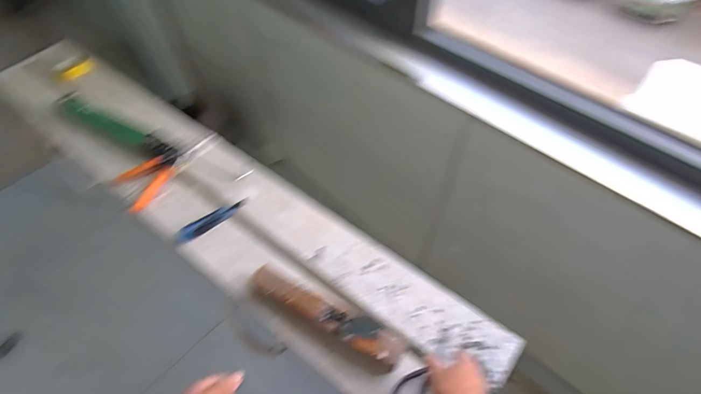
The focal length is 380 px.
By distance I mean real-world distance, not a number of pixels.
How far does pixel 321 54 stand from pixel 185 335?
4.329 ft

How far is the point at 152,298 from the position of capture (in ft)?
5.12

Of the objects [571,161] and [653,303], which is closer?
[653,303]

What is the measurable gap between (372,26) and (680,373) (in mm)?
1663

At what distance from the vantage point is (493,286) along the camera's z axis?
1.92 meters

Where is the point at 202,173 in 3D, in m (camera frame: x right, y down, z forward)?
(-0.368, -0.060, 0.943)

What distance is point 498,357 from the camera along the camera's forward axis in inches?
26.41

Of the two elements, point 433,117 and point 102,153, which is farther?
point 433,117

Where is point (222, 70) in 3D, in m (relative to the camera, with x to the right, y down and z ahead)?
(-0.558, -0.553, 1.652)

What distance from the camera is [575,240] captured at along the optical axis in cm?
173.2

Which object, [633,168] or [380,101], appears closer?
[633,168]

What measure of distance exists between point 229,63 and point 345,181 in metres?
0.80

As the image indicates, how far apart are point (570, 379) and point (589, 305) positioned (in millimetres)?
306

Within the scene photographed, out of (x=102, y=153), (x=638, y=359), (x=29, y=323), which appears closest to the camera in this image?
(x=102, y=153)

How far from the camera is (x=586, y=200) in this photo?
170.4 cm

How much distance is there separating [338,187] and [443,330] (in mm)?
1365

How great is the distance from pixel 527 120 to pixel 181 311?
5.809 feet

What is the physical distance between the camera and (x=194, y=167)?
3.121ft

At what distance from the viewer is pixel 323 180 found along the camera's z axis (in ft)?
6.53

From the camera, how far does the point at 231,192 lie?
2.953ft

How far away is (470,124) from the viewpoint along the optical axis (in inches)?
73.25

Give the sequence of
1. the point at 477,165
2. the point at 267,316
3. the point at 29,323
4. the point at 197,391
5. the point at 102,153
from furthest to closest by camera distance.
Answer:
the point at 477,165 > the point at 29,323 > the point at 102,153 > the point at 267,316 > the point at 197,391

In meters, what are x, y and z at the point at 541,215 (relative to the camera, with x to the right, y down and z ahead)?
(0.933, 0.091, 1.846)
